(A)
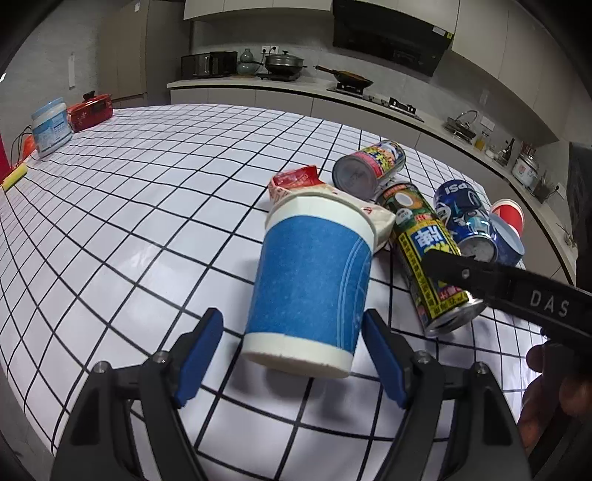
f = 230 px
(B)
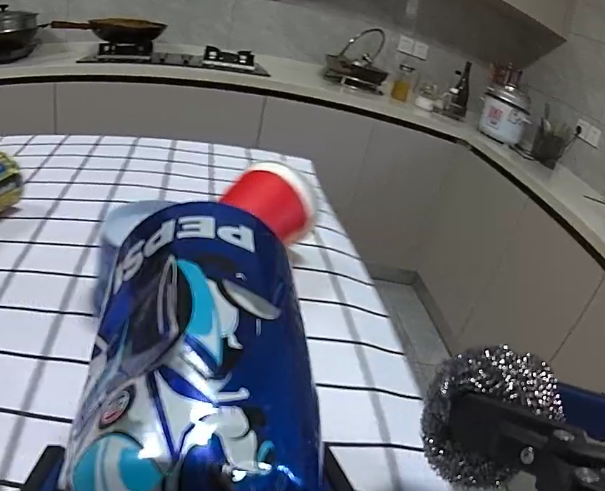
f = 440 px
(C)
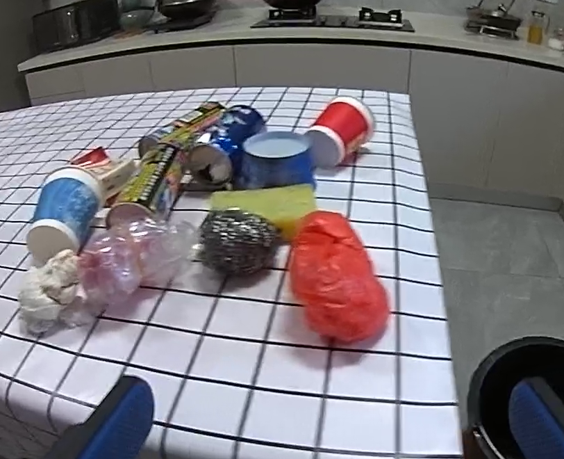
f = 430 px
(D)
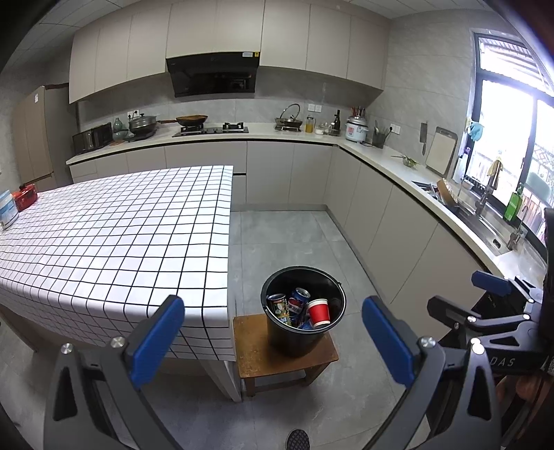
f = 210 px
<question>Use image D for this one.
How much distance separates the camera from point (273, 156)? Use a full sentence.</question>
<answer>The estimated depth of point (273, 156) from the camera is 184.0 centimetres.</answer>
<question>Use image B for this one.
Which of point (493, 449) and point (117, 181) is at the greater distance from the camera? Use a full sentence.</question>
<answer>As for point (493, 449) and point (117, 181), the farther away is point (117, 181).</answer>
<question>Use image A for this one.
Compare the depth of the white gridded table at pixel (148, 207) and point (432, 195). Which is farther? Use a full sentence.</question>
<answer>Depth comparison of the white gridded table at pixel (148, 207) and point (432, 195): the farther is point (432, 195).</answer>
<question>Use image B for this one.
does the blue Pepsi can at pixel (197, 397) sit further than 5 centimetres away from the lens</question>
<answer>Yes</answer>
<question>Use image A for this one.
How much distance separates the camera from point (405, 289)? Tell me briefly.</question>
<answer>Point (405, 289) appears at a camera distance of 16.6 centimetres.</answer>
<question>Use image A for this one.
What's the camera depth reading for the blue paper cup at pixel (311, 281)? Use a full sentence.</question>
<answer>The distance between the lens and the blue paper cup at pixel (311, 281) is 9.3 centimetres.</answer>
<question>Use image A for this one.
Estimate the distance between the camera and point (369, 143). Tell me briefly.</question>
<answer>Measured from the camera, point (369, 143) is 39.4 centimetres away.</answer>
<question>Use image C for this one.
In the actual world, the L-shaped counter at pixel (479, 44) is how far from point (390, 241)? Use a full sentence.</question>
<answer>The vector from the L-shaped counter at pixel (479, 44) to point (390, 241) has a length of 158.6 centimetres.</answer>
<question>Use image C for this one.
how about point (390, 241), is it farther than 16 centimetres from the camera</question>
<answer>Yes</answer>
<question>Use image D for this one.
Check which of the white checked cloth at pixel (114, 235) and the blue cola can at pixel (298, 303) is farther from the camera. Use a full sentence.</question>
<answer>Of the white checked cloth at pixel (114, 235) and the blue cola can at pixel (298, 303), the one farther from the camera is the blue cola can.</answer>
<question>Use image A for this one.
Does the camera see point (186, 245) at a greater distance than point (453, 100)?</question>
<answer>No</answer>
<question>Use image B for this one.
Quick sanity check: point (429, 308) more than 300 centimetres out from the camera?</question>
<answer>No</answer>
